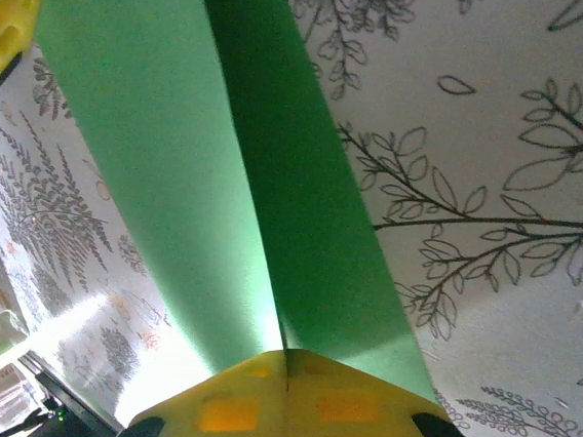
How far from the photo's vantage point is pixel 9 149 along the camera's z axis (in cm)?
19.7

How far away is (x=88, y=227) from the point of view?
176 millimetres

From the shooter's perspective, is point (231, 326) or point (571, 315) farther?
point (231, 326)

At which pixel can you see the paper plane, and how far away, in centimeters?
(207, 166), 10.5 centimeters

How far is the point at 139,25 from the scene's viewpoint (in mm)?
98

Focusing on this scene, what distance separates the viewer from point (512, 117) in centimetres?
5.8

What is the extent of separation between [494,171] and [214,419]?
0.062 metres

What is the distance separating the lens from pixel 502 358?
77mm

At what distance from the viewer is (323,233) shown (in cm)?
9.1

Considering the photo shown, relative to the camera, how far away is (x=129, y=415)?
283mm

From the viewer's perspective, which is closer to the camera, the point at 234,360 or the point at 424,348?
the point at 424,348

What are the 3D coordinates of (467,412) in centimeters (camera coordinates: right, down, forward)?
(3.9, 4.3, 8.8)

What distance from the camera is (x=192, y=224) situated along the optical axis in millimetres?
121

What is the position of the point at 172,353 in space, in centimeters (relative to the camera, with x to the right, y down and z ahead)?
(-5.3, 6.1, 17.9)

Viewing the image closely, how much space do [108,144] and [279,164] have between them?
0.074 meters

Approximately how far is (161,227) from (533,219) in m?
0.109

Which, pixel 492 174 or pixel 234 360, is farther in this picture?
pixel 234 360

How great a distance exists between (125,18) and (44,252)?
0.623 ft
